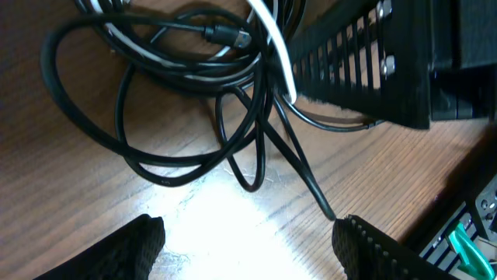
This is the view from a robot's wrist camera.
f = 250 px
(1) image from the wrist: is it up or down to get on the black usb plug at 223,34
Solution: up
(2) Along the approach axis only, how far from the fingertips to the black usb plug at 223,34?
Solution: 107mm
(3) Does the black usb plug at 223,34 sit on the left-hand side of the gripper in this picture? True or false?
Solution: true
